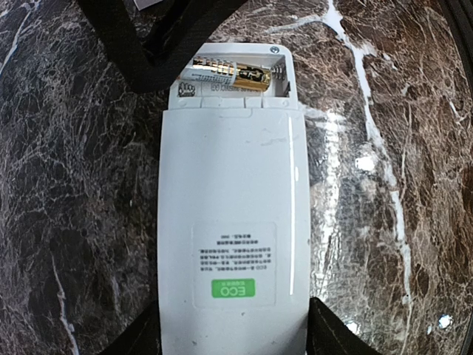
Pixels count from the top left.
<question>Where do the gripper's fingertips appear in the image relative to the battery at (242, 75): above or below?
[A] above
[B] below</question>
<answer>[B] below</answer>
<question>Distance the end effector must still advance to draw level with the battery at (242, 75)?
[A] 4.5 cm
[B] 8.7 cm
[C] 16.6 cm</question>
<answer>[A] 4.5 cm</answer>
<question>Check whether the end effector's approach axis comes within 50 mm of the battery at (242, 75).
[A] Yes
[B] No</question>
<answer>[B] No</answer>
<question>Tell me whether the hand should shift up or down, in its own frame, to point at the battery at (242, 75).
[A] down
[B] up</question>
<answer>[B] up</answer>
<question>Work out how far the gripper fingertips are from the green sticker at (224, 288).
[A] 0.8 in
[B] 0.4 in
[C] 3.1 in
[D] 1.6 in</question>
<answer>[A] 0.8 in</answer>
